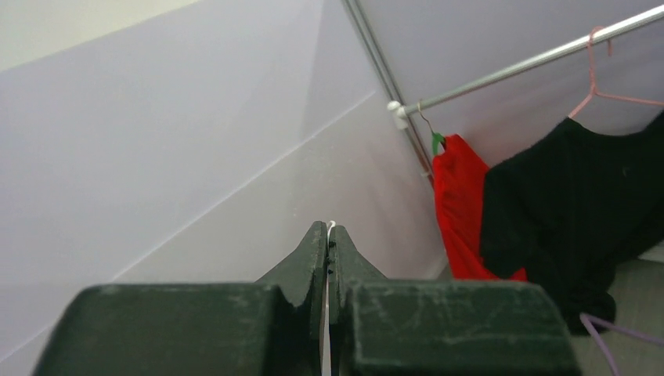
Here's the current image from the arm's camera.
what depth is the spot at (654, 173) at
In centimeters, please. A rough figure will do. 60 cm
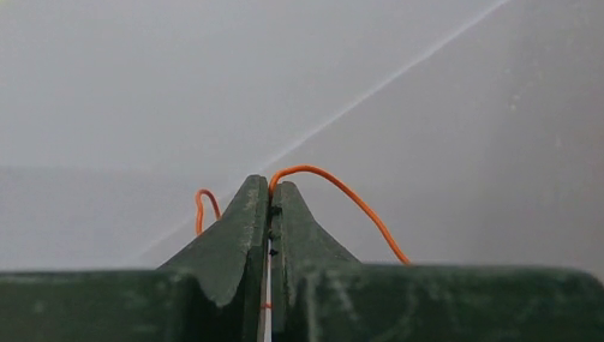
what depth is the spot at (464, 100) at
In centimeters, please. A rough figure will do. 69 cm
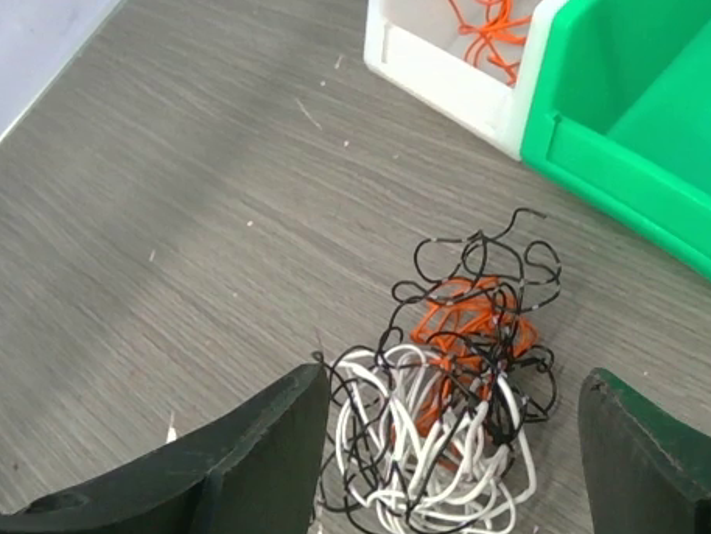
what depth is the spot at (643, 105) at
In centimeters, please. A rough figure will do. 32 cm
